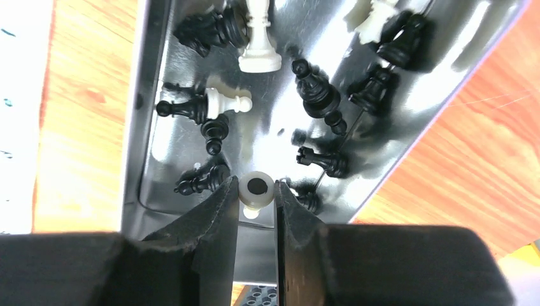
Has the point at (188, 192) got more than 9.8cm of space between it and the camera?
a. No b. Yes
b
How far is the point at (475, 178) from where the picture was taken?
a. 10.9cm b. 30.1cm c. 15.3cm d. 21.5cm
d
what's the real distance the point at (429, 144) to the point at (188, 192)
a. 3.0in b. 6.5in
b
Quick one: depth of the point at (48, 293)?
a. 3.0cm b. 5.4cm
a
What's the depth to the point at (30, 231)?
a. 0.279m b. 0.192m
b
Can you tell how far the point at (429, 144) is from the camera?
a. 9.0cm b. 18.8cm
b
